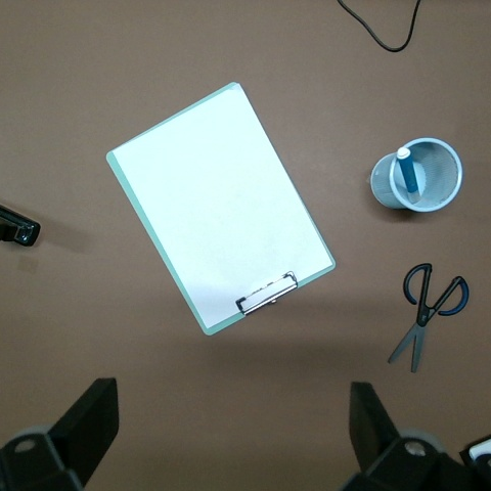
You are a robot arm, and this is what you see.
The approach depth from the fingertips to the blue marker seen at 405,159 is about 31.7 centimeters.
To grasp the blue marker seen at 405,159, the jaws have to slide right.
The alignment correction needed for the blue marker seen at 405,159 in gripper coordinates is 18.1 centimeters to the right and 12.8 centimeters up.
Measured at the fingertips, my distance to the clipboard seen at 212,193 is 44.5 centimeters.
